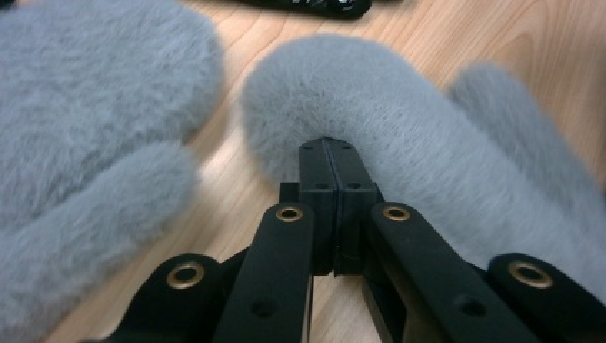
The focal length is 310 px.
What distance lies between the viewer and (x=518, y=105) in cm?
13.9

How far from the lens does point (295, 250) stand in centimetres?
6.3

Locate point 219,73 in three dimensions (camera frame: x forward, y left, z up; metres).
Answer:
(0.124, 0.033, 0.039)

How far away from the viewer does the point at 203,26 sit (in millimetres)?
127

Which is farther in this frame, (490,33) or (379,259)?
(490,33)

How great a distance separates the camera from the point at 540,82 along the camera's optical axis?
6.64 inches

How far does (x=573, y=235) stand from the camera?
10.7 centimetres

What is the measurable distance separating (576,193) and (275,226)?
0.131m

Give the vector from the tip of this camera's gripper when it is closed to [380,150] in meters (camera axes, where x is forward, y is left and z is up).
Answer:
(0.004, -0.019, 0.010)

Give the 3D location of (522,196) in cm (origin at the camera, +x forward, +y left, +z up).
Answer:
(11.9, -8.5, -1.0)

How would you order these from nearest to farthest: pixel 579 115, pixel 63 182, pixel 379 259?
pixel 379 259, pixel 63 182, pixel 579 115

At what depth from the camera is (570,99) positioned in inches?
6.54

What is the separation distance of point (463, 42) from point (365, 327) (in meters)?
0.159

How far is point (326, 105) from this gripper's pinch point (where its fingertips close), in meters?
0.029

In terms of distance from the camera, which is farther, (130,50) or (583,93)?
(583,93)

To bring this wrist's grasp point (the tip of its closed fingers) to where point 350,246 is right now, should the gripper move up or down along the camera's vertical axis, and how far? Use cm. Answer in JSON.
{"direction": "down", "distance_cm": 1.9}

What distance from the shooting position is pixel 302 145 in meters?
0.116

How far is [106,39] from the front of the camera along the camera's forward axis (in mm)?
108

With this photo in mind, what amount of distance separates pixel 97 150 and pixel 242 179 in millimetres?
50

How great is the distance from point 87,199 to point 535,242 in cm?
14.4

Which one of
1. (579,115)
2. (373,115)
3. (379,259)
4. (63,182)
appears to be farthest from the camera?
(579,115)

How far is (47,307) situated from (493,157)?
0.155m

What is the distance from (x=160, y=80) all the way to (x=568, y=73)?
0.694ft

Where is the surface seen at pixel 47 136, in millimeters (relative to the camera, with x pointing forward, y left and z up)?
(92, 76, 11)

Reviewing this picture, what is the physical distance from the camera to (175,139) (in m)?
0.109

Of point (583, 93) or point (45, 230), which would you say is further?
point (583, 93)

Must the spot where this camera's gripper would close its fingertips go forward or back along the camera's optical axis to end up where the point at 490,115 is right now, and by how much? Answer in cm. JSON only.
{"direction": "forward", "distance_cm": 2.7}
